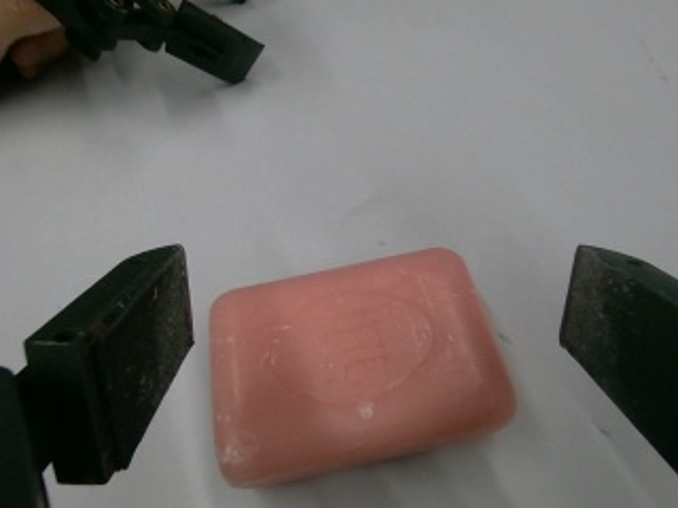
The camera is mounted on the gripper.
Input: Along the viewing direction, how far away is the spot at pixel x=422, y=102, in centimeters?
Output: Estimated at 20.9 centimeters.
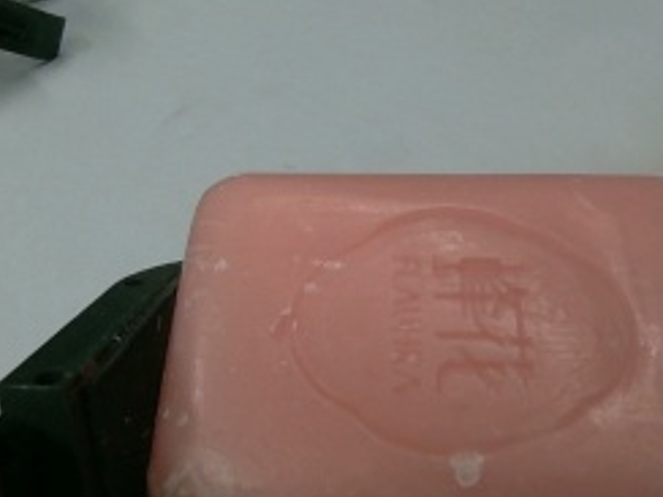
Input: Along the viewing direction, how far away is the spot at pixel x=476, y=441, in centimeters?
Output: Estimated at 6.8 centimeters.
